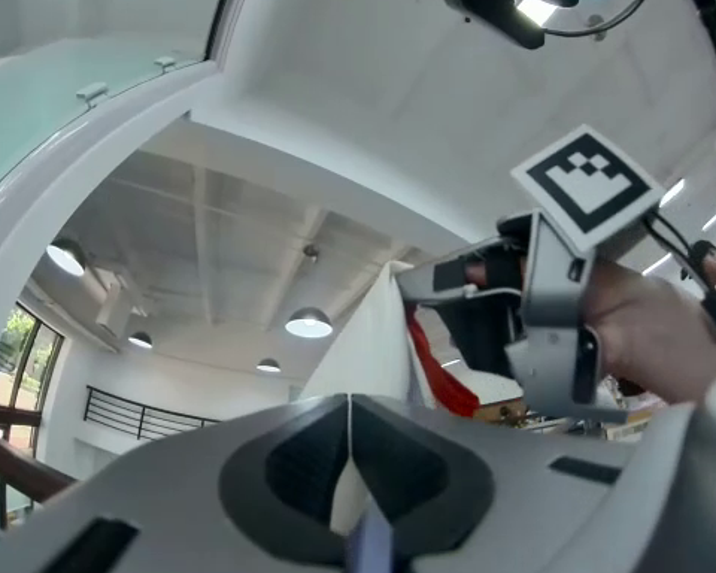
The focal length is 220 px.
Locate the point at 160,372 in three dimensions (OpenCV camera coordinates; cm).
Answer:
(-452.2, 197.9, 395.4)

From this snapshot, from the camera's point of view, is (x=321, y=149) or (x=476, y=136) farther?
(x=476, y=136)

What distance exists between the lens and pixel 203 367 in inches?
180.62

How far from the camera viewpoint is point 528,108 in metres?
1.68

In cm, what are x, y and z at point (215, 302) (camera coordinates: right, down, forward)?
(-314.4, 34.8, 445.6)

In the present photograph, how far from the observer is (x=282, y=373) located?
561.6 centimetres

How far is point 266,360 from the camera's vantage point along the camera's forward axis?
4.45 meters

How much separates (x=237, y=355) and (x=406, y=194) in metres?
5.63

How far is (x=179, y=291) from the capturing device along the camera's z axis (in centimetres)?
396.1

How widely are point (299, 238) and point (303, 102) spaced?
1815mm

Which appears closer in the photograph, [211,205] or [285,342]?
[211,205]

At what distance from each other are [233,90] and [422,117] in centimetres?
179.1

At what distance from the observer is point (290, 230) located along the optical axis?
3154 mm

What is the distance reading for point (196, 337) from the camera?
471.7 centimetres

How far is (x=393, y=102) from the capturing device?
1771 mm

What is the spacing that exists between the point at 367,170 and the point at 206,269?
333.1 centimetres

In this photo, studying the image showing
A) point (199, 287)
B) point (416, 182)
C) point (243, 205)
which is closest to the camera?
point (416, 182)
